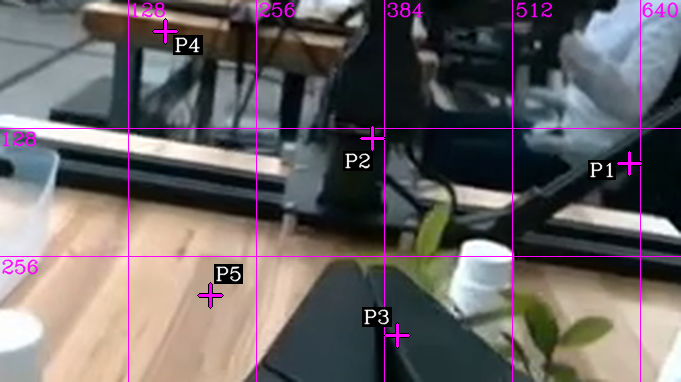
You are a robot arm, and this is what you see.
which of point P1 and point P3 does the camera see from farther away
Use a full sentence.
Of the pair point P1 and point P3, the one farther out is point P1.

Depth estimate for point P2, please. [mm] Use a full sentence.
From the viewpoint of this photo, point P2 is 743 mm away.

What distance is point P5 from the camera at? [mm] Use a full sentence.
The range from the camera to point P5 is 619 mm.

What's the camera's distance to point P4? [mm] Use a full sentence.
Looking through the camera, point P4 is about 1854 mm away.

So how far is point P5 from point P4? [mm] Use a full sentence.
Point P5 and point P4 are 1351 mm apart.

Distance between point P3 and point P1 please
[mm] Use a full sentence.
The estimated distance from point P1 to point P3 is 720 mm.

